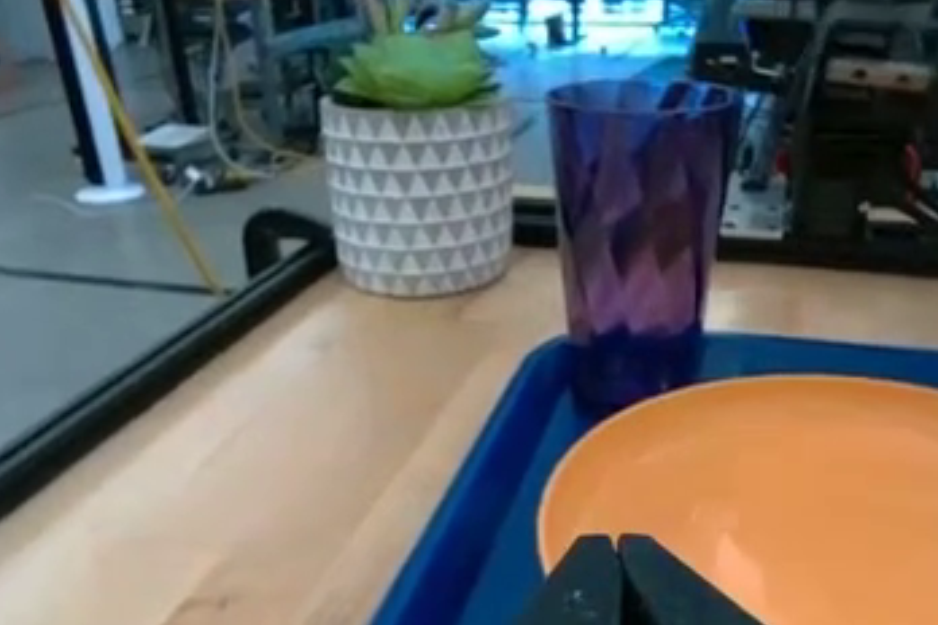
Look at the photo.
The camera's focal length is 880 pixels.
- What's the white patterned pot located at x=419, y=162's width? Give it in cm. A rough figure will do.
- I'd estimate 12 cm.
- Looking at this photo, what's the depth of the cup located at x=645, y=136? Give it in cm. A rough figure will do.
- It's roughly 39 cm from the lens.
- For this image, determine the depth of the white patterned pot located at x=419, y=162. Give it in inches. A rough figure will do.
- Somewhere near 23 in.
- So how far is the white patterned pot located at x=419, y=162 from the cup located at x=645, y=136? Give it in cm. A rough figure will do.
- My estimate is 23 cm.
